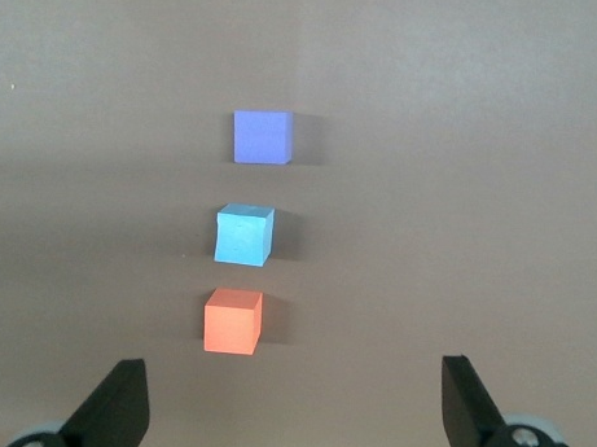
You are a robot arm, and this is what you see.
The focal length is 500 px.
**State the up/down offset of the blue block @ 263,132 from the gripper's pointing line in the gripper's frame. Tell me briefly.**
A correction of 6.9 cm up.

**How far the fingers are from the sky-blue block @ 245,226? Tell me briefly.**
approx 44.4 cm

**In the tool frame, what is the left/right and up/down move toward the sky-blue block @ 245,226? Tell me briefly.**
The gripper should go 8.4 cm left and 4.1 cm down.

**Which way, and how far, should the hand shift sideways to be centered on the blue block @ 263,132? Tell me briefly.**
Probably 6.0 cm left.

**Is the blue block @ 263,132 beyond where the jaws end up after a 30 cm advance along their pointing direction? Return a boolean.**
true

